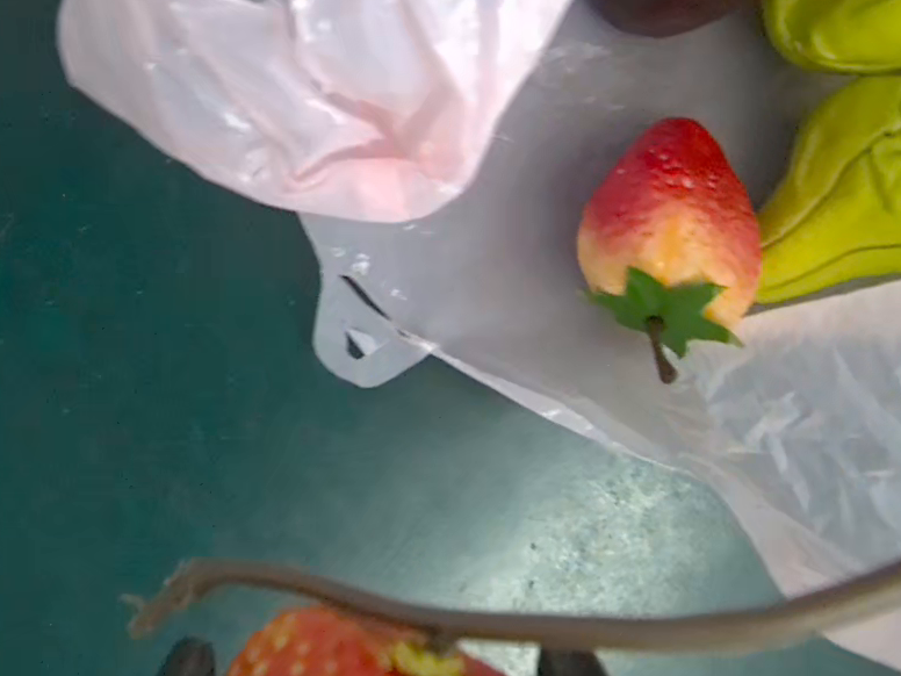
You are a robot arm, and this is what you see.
In this gripper camera view, is the strawberry near column 665, row 231 narrow enough to fit between fingers that open to 100 millimetres? Yes.
Would moving the strawberry near column 665, row 231 left or right bring it to the horizontal centre of the image? Left.
